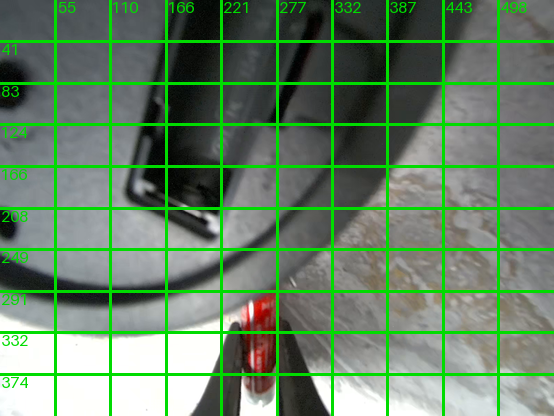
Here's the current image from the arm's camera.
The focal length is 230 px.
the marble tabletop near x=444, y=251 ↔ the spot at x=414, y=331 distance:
3.2 centimeters.
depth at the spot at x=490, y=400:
10.0 centimeters.
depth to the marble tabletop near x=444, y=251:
8.8 centimeters.
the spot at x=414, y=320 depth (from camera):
9.5 centimeters.
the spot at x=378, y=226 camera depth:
8.8 centimeters.
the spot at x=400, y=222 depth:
8.7 centimeters.
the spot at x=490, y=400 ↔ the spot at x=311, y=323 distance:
7.6 centimeters.
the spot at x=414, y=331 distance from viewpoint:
9.6 centimeters.
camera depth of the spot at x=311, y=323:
9.9 centimeters.
